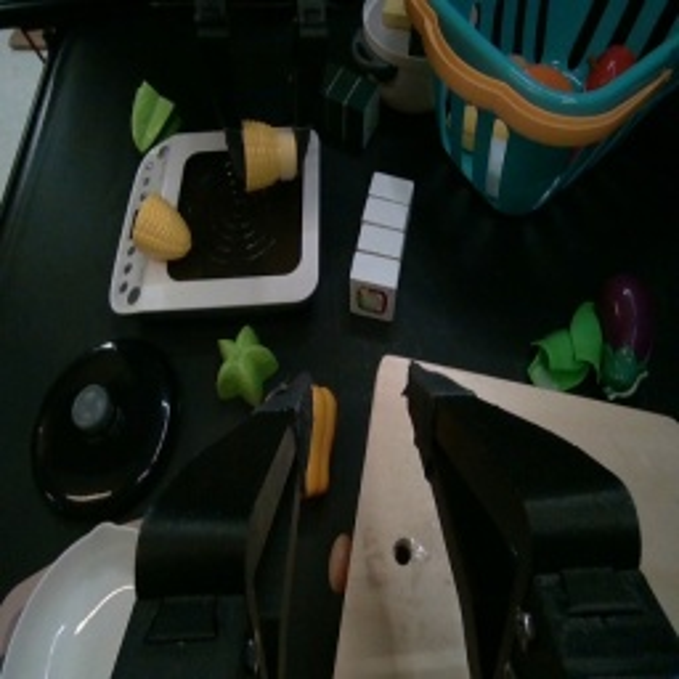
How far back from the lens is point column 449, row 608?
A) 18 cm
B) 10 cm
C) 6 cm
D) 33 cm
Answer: A
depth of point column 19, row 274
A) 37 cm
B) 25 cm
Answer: A
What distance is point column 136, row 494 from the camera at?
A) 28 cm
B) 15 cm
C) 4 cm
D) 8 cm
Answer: A
